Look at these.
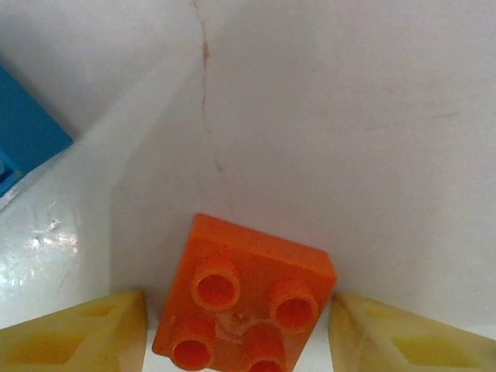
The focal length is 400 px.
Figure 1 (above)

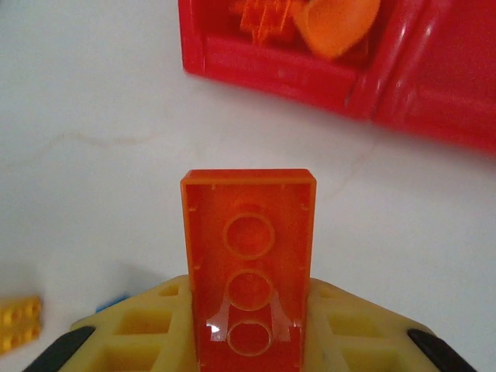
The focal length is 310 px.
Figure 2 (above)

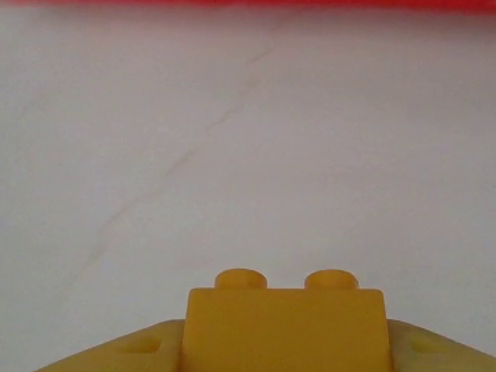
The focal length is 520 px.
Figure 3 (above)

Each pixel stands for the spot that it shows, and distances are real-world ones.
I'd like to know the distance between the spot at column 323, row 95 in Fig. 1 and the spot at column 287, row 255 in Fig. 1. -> ~3.3cm
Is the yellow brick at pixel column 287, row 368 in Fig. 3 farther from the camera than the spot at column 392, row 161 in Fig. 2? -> no
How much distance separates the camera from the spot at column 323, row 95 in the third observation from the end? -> ~7.7cm
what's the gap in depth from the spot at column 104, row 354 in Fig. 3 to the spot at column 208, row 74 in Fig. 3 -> ~17.4cm
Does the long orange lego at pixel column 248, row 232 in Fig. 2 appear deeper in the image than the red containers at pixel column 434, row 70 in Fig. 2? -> no
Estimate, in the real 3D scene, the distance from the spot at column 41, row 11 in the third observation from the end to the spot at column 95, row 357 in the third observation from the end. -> ~6.2cm
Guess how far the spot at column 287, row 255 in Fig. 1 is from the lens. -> ~8.2cm
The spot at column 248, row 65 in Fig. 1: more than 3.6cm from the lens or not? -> yes
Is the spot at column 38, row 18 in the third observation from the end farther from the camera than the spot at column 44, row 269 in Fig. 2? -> no
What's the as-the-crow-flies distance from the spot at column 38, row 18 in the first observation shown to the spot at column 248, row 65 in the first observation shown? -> ~4.0cm
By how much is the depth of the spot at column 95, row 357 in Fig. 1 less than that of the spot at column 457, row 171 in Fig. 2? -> 13.0cm
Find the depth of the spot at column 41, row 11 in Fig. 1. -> ~7.0cm
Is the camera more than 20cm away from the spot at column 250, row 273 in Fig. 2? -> no
